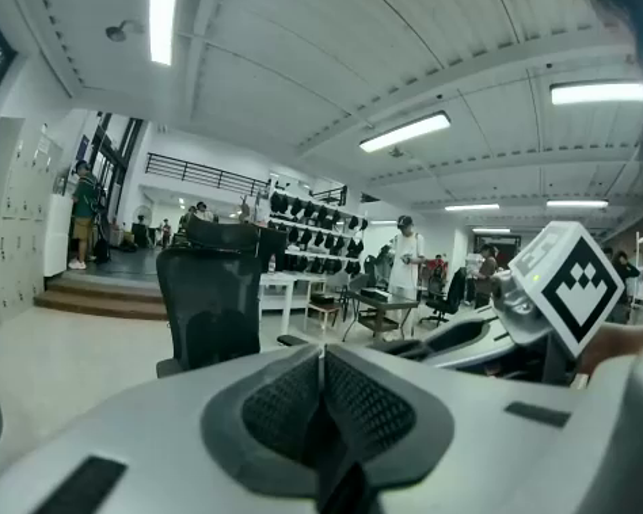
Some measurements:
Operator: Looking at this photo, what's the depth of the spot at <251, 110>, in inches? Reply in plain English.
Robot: From where the picture was taken, the spot at <251, 110> is about 92.3 inches away.
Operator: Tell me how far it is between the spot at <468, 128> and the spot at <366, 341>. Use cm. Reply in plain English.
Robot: The spot at <468, 128> and the spot at <366, 341> sit about 301.5 centimeters from each other.
